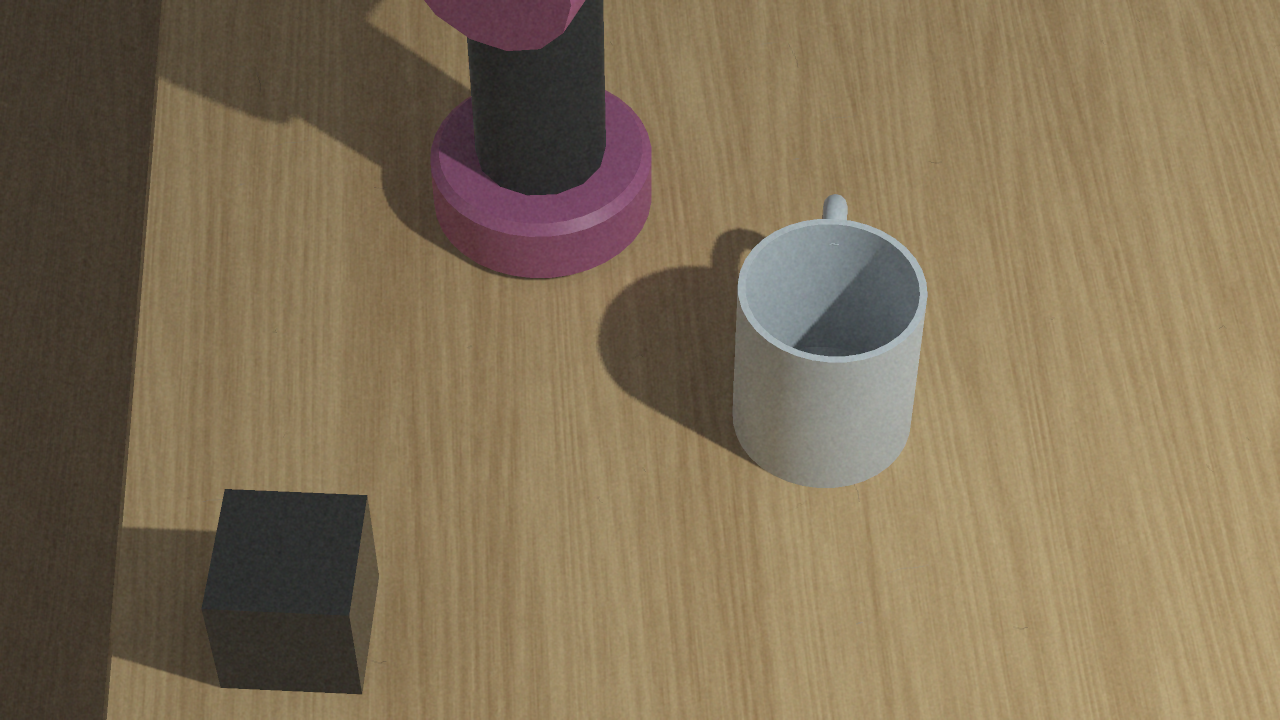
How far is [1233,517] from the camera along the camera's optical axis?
41.13 inches

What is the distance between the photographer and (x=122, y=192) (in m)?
2.19

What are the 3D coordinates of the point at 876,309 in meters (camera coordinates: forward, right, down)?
(1.065, 0.098, -0.021)

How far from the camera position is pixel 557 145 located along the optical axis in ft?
3.57

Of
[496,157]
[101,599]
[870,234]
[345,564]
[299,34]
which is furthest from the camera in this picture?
[101,599]

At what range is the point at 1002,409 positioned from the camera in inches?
42.52

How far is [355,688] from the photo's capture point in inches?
38.96

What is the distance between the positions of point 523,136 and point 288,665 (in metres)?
0.25

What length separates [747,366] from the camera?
1.02 meters

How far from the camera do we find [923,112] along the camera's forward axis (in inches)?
46.86

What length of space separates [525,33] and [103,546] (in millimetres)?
1044

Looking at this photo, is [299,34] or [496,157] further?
[299,34]

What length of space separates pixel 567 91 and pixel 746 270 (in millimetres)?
115

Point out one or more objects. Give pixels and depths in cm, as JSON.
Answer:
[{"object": "cube", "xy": [291, 591], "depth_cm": 95.7}]

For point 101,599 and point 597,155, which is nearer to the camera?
point 597,155

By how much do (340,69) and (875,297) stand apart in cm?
30.2

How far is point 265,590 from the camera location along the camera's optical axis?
0.96m

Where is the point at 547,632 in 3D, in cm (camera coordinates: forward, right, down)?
(101.1, -3.6, 10.7)
